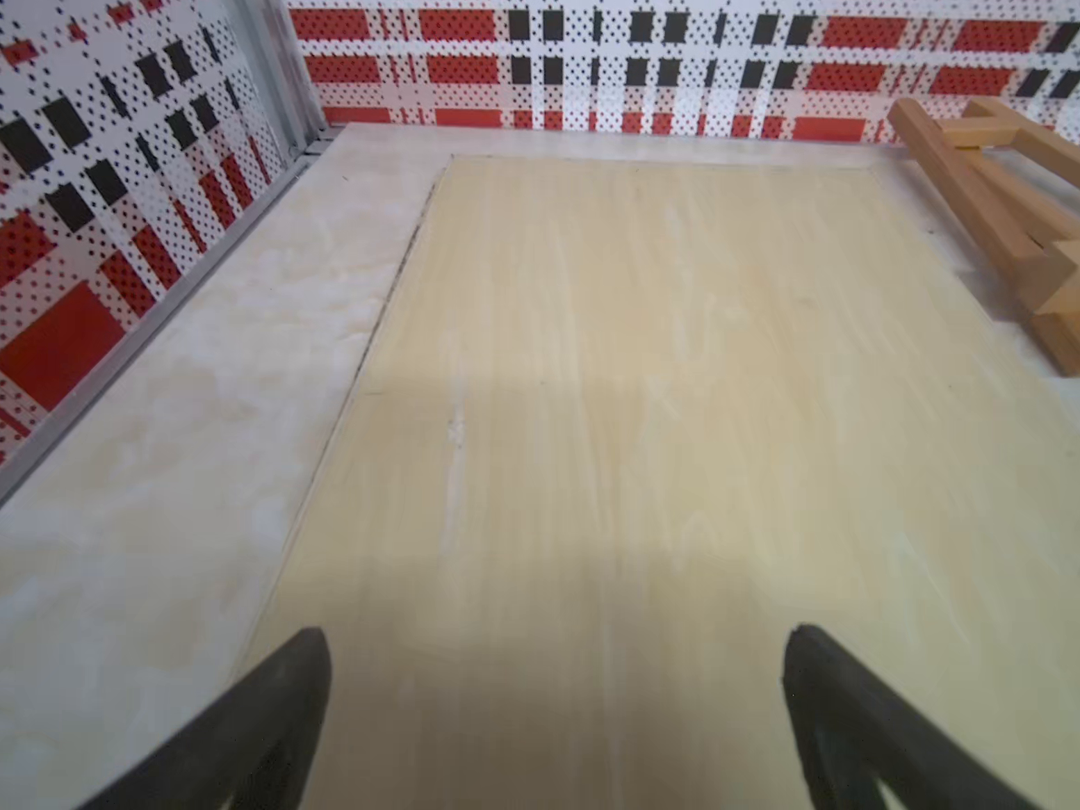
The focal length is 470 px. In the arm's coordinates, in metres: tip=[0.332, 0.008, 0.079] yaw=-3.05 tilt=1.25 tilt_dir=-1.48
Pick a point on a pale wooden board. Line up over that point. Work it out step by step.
Pale wooden board: at (694, 425)
Where the gripper would land: (556, 718)
Gap right in the picture ≈ 0.057 m
Gap up in the picture ≈ 0.096 m
Picture right, in the arm's axes = (cos(yaw), sin(yaw)) = (cos(-3.05), sin(-3.05)) = (-0.996, -0.091)
Picture up, in the arm's axes = (-sin(yaw), cos(yaw)) = (0.091, -0.996)
Move = gap right × picture right + gap up × picture up = 0.057 × (-0.996, -0.091) + 0.096 × (0.091, -0.996) = (-0.048, -0.101) m
Goal = tip + move = (0.332, 0.008) + (-0.048, -0.101) = (0.284, -0.093) m
Length of the move = √((-0.048)² + (-0.101)²) = 0.112 m
Lined up already (within 0.02 m)? 0.112 ≥ 0.02, so no
